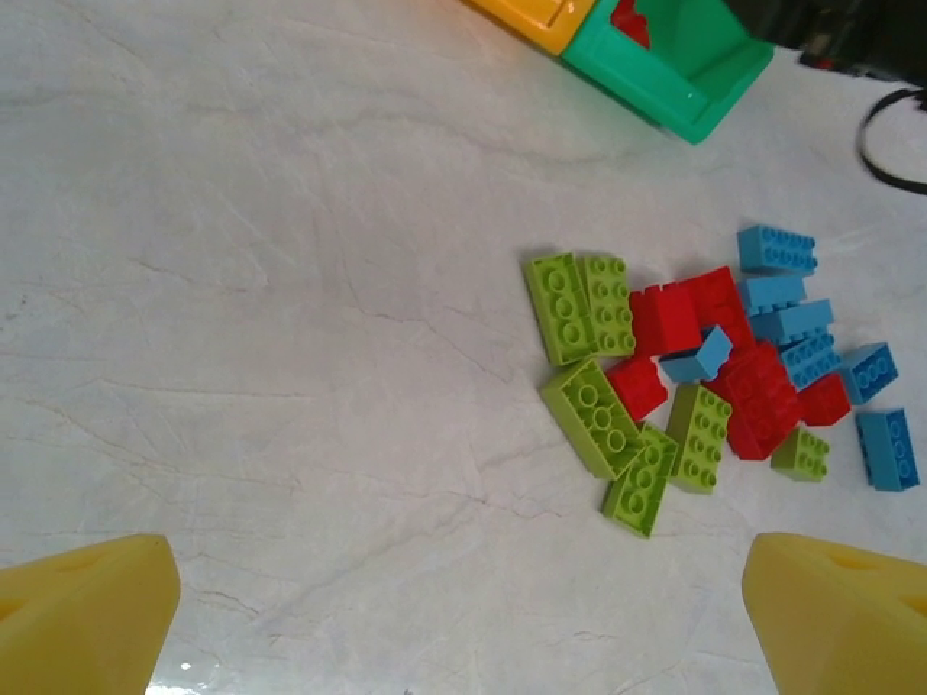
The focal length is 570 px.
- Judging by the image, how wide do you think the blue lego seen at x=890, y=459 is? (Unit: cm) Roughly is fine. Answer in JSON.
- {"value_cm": 4}
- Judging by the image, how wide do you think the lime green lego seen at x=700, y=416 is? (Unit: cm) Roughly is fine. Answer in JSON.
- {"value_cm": 4}
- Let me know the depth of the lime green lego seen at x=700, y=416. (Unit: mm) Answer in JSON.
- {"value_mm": 360}
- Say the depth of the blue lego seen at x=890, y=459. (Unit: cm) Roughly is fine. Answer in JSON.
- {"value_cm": 45}
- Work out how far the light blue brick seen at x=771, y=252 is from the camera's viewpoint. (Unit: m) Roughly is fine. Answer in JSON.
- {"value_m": 0.42}
